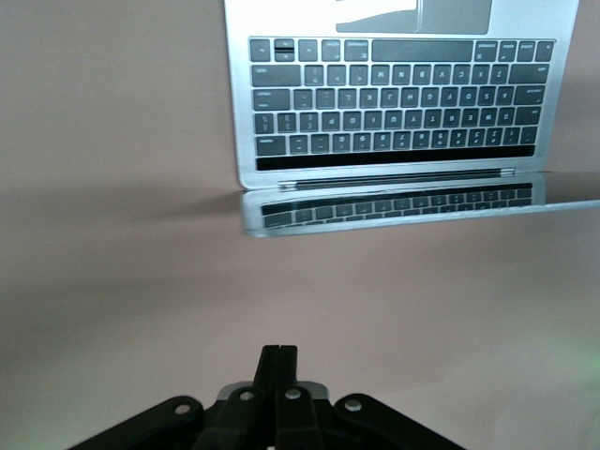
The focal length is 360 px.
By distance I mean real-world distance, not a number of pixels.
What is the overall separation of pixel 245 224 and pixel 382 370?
246mm

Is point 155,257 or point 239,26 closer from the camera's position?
point 239,26

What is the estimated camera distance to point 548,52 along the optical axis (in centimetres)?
32.4

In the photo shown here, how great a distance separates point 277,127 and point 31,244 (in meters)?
0.231

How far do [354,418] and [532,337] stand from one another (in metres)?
0.447

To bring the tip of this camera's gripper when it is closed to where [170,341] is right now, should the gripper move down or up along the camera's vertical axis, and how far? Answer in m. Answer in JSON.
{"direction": "down", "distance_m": 0.050}

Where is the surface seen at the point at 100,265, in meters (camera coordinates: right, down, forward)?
(-0.181, 0.033, 0.323)

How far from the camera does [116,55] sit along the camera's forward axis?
271 mm

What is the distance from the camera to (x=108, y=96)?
0.279 meters

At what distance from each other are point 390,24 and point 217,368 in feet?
1.192

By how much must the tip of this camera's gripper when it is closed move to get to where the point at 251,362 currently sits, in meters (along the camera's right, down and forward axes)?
(-0.044, 0.080, 0.223)

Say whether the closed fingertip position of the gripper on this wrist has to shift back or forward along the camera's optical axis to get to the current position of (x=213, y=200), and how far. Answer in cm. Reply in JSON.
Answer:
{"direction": "forward", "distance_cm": 15.7}

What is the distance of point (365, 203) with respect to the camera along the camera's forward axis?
323 millimetres

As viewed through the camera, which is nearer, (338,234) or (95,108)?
(95,108)

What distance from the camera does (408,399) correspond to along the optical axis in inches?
17.63

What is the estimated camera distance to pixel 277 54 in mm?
285

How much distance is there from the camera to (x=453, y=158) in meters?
0.343

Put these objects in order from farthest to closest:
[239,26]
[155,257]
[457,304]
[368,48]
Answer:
[457,304] → [155,257] → [368,48] → [239,26]

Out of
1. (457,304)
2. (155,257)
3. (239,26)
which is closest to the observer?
(239,26)

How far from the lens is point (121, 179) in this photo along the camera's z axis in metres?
0.302

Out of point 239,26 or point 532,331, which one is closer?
point 239,26

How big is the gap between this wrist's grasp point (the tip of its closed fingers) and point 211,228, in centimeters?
19.1

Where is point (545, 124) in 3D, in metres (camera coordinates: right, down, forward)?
(0.234, -0.101, 0.348)

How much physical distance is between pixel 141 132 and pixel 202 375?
250 mm

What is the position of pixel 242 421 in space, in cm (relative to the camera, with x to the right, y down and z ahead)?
(-1.7, 5.4, 10.1)

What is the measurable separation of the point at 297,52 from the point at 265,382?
0.827 feet

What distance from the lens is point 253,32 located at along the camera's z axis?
27.7 centimetres
